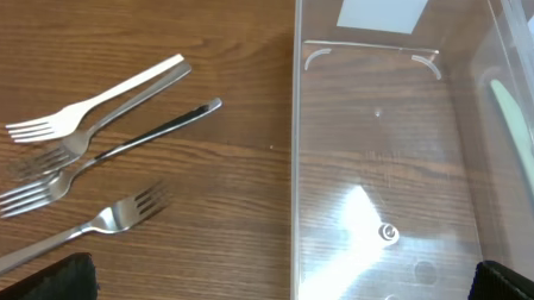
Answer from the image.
1. Can you tell me if the metal handle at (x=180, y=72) is right or left of the white plastic fork at (x=55, y=125) in this shot? Return JSON.
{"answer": "right"}
2. To avoid a collision with the metal fork at (x=37, y=194), should the gripper sidestep left or right? Return JSON.
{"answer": "right"}
3. Does the metal fork at (x=37, y=194) need to move down or up in the image so that it reaches the metal handle? Return JSON.
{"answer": "up"}
